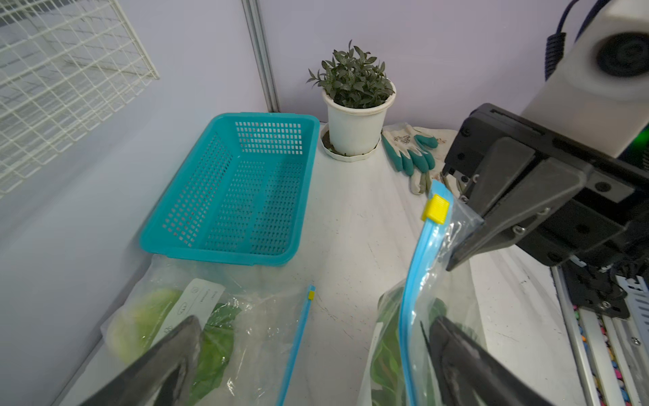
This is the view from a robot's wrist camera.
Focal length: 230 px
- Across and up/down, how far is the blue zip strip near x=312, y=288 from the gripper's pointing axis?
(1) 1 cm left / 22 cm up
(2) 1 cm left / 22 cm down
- 2
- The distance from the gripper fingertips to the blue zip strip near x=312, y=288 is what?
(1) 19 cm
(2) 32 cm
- 2
